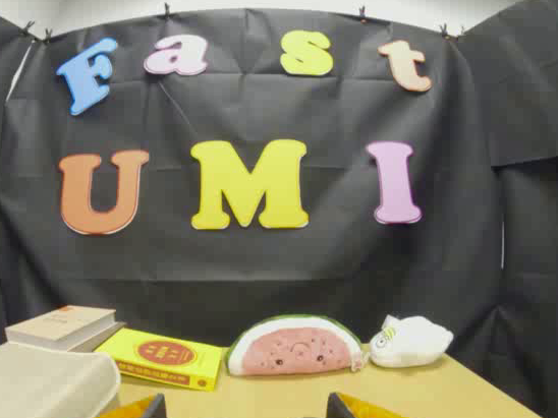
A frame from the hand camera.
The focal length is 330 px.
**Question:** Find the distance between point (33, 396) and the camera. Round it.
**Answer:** 21 cm

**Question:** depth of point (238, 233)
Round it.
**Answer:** 98 cm

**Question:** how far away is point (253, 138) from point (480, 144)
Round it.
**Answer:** 87 cm

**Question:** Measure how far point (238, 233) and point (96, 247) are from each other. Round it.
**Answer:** 47 cm

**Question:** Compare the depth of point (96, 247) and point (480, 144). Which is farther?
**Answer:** point (480, 144)

